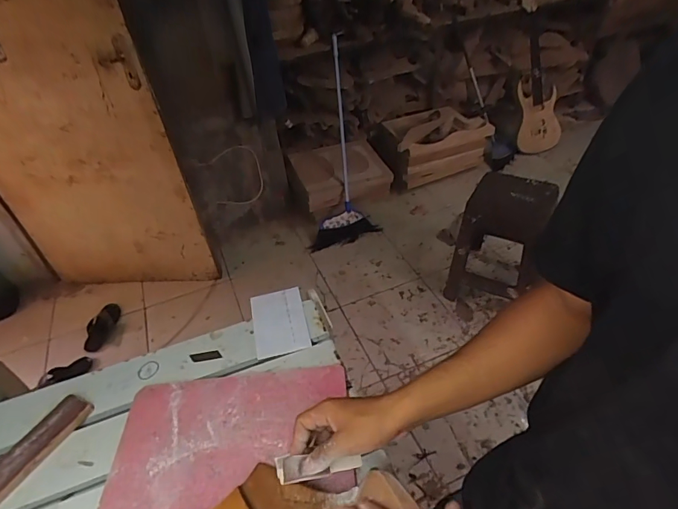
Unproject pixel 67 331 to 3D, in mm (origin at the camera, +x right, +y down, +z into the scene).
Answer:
(-1125, 321, 1789)

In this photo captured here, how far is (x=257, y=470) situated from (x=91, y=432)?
0.28m

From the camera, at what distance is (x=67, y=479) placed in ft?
1.96

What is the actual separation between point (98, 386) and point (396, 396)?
50.9 cm

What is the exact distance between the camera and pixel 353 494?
1.701 feet

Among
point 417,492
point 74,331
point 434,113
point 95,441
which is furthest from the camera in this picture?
point 434,113

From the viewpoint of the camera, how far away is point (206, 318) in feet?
6.22

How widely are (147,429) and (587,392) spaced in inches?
23.17

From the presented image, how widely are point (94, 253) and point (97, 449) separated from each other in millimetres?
1488

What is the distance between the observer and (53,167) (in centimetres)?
160.1

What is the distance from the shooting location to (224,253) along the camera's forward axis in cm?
206.5

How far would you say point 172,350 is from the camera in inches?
29.33

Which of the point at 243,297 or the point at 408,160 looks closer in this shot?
the point at 243,297

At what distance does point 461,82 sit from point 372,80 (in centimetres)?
55.1

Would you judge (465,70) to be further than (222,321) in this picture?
Yes

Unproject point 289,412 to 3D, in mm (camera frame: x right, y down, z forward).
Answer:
(-74, 235, 639)

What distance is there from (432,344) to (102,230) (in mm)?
1438

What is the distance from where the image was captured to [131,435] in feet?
2.07

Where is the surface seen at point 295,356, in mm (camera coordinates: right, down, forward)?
(-73, 170, 722)

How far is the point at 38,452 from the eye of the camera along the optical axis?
0.61 metres

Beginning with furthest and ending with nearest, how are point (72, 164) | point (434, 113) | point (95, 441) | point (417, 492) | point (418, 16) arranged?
point (434, 113)
point (418, 16)
point (72, 164)
point (417, 492)
point (95, 441)

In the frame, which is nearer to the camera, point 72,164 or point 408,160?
point 72,164

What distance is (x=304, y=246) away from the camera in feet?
7.00
